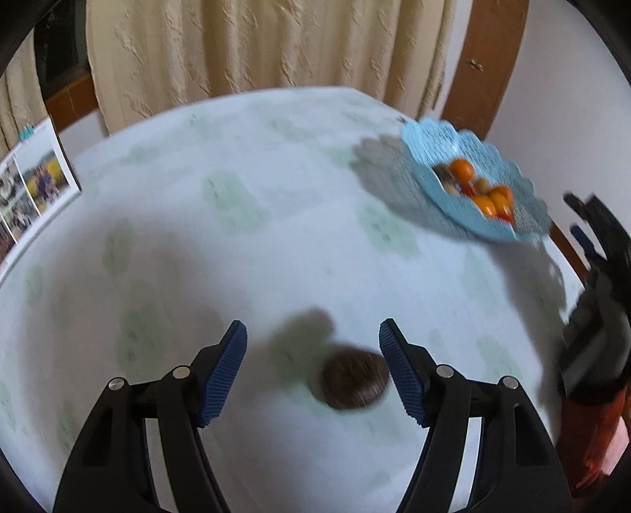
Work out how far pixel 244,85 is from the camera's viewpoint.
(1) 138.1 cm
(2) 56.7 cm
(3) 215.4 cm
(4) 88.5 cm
(2)
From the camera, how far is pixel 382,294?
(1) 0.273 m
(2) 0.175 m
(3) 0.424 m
(2)
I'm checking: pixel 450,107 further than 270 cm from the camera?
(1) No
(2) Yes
(1)
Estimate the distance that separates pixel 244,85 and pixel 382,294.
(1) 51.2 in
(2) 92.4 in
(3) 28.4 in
(3)
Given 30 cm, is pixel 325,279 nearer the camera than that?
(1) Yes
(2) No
(1)
